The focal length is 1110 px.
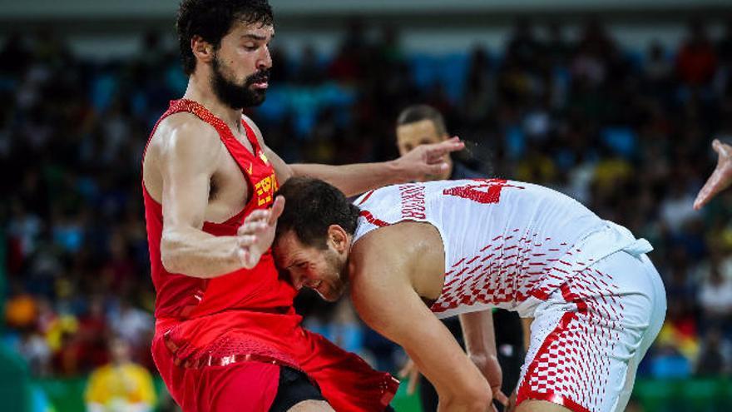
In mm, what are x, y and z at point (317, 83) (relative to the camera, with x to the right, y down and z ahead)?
(-728, -1830, 16609)

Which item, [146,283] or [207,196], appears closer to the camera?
[207,196]

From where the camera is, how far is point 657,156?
14.7 m

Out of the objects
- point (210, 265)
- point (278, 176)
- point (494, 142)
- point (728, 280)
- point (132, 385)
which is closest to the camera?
point (210, 265)

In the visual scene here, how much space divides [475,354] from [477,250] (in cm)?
93

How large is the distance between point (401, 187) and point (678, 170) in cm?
1065

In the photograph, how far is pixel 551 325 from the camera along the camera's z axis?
13.3 feet

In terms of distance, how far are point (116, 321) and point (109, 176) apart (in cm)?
374

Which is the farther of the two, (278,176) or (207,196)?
(278,176)

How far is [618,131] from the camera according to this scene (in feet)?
51.2

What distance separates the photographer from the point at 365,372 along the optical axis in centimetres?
458

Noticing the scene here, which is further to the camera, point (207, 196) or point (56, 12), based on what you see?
point (56, 12)

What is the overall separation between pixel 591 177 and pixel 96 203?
21.5 ft

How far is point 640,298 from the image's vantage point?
4172 mm

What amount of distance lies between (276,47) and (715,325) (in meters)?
8.17

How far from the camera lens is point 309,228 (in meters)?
4.07

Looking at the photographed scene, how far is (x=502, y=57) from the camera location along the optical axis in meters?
16.8

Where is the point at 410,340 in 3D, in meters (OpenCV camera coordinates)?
(0.16, 0.47, 3.88)

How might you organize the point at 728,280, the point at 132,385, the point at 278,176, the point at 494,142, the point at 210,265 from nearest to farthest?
the point at 210,265, the point at 278,176, the point at 132,385, the point at 728,280, the point at 494,142

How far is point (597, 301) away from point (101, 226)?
11.1m

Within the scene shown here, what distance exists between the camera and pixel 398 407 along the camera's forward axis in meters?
8.71

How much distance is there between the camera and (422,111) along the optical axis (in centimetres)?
647

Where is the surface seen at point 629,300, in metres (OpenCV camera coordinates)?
(0.98, 0.35, 4.14)
